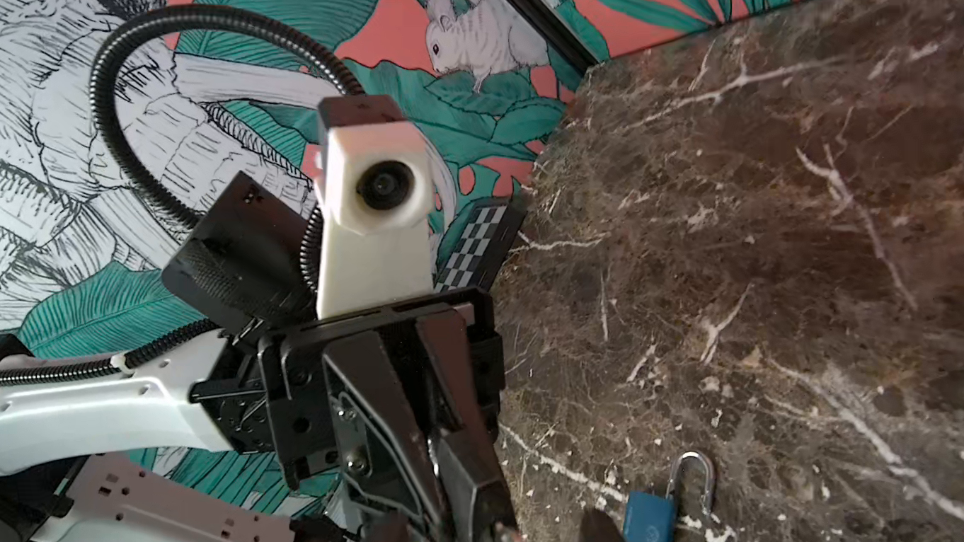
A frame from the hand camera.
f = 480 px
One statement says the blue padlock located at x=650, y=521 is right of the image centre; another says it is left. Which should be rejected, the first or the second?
the second
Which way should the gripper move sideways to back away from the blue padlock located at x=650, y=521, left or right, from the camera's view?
left
